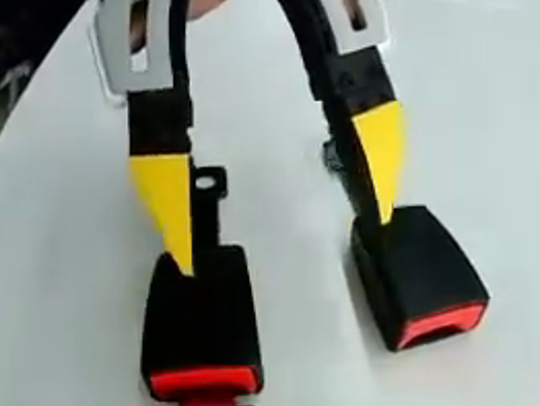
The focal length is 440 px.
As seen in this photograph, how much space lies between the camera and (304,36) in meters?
0.16

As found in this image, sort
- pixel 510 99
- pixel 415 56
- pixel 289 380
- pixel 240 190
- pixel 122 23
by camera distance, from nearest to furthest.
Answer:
1. pixel 122 23
2. pixel 289 380
3. pixel 240 190
4. pixel 510 99
5. pixel 415 56

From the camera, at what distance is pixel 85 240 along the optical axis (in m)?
0.26

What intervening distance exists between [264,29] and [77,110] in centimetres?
22.2

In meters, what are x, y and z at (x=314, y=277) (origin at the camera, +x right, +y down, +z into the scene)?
(0.024, 0.040, 0.233)

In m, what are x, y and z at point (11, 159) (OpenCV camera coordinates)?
(-0.216, -0.043, 0.322)

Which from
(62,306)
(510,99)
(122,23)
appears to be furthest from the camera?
(510,99)

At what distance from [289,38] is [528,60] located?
28.2 centimetres

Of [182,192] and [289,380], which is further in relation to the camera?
[289,380]

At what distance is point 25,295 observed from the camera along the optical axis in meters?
0.23

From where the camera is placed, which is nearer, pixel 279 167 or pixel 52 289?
pixel 52 289

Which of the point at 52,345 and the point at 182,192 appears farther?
the point at 52,345

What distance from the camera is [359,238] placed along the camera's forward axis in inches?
8.69

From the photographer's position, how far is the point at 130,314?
0.717 ft

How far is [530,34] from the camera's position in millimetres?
501

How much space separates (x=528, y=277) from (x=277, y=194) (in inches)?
6.54

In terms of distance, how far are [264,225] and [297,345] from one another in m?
0.08

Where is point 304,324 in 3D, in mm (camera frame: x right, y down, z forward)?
(17, 60, 212)

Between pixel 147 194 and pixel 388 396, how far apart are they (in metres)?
0.14

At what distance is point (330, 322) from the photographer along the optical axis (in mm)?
213

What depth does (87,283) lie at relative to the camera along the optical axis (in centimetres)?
23.3

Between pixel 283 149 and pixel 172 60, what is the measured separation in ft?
0.57

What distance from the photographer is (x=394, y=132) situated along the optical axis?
6.51 inches
